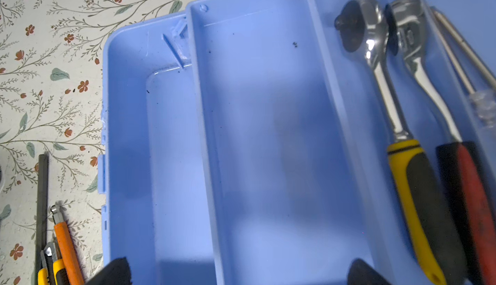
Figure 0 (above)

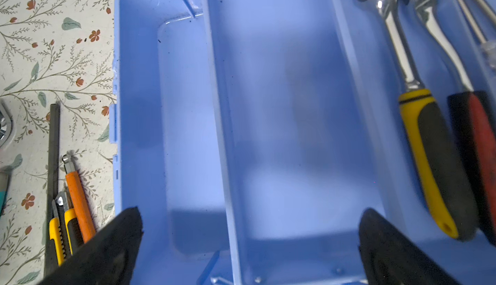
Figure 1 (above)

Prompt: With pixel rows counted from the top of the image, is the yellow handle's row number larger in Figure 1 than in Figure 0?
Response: no

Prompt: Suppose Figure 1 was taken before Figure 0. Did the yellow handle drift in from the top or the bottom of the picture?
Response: the top

